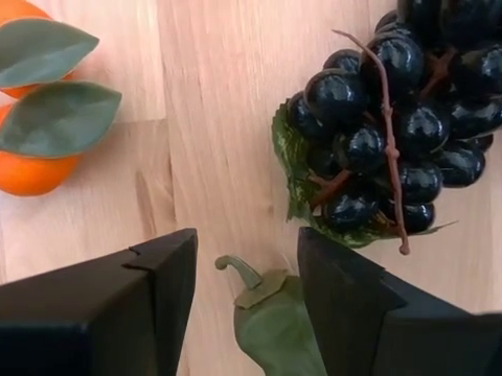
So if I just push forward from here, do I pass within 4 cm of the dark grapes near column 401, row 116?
no
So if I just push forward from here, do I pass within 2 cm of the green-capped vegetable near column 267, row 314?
no
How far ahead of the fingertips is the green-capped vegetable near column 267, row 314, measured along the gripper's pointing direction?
I'd say 1.1 cm.
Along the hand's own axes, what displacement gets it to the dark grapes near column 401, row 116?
The hand-frame displacement from the fingertips to the dark grapes near column 401, row 116 is 4.8 cm to the right, 4.0 cm up and 1.0 cm forward.
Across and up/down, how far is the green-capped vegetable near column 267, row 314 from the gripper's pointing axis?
The gripper should go 1.1 cm to the right and 3.7 cm down.
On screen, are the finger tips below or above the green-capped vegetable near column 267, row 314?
In the image, the finger tips are above the green-capped vegetable near column 267, row 314.
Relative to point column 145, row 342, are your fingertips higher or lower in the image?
The fingertips are higher in the image.
